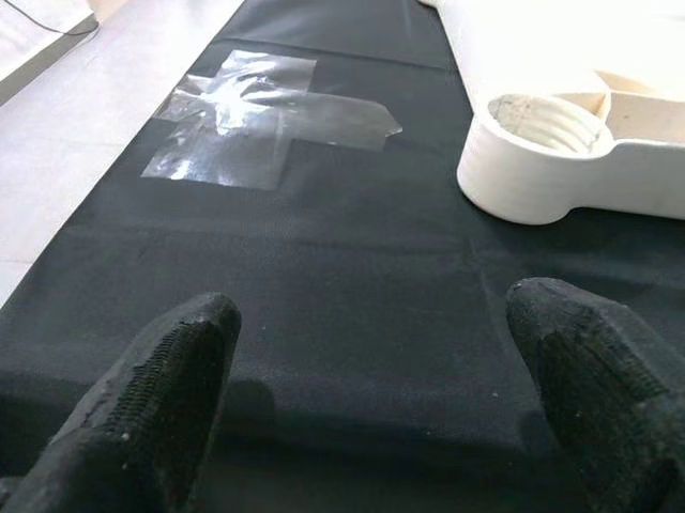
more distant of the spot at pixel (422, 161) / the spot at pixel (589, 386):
The spot at pixel (422, 161)
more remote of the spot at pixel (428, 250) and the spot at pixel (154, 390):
The spot at pixel (428, 250)
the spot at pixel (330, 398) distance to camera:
13.8 centimetres
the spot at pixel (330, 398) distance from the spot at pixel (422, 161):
14.2 centimetres
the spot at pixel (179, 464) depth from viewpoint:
6.9 centimetres
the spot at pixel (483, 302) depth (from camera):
17.2 centimetres
